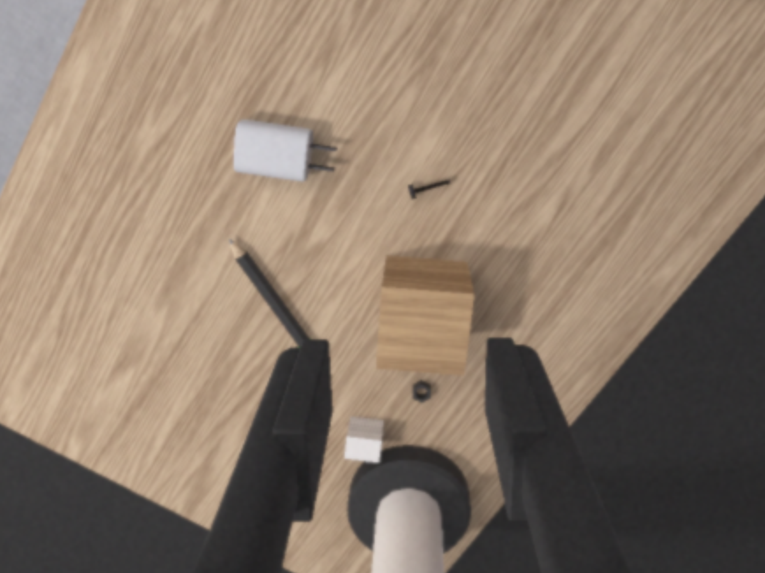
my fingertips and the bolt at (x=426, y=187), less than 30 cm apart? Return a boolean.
true
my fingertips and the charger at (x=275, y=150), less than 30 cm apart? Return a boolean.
true
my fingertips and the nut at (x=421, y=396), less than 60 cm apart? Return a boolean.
true
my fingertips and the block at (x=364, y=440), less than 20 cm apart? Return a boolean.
false
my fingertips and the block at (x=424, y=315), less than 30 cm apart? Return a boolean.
true
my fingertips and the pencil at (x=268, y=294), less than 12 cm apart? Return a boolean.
false
